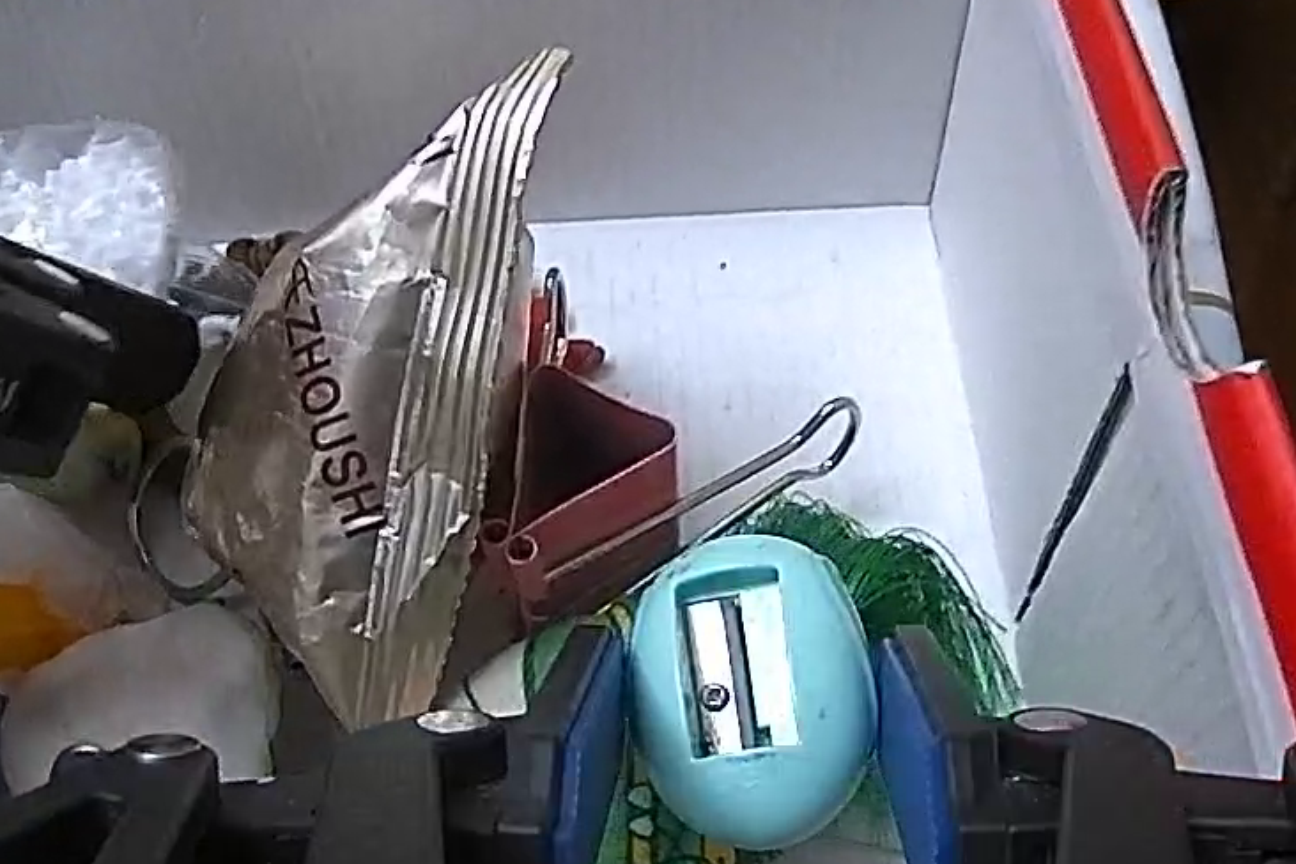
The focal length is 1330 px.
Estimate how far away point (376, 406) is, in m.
0.169
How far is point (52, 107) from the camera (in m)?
0.236
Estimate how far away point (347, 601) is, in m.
0.169
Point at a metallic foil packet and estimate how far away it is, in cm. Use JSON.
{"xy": [363, 388], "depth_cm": 16.9}
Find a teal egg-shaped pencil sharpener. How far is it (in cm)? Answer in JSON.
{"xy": [756, 700], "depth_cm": 13.4}
